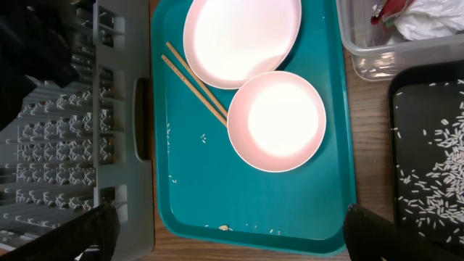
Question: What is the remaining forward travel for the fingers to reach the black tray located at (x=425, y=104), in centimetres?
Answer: around 16.9 centimetres

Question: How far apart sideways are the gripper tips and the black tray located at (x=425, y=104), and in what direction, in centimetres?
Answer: right by 20.9 centimetres

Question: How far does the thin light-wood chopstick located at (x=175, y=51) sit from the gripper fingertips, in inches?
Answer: around 14.6 inches

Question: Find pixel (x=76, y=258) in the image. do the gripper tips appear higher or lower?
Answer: higher

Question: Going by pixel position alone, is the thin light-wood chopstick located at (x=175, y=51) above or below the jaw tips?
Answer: above

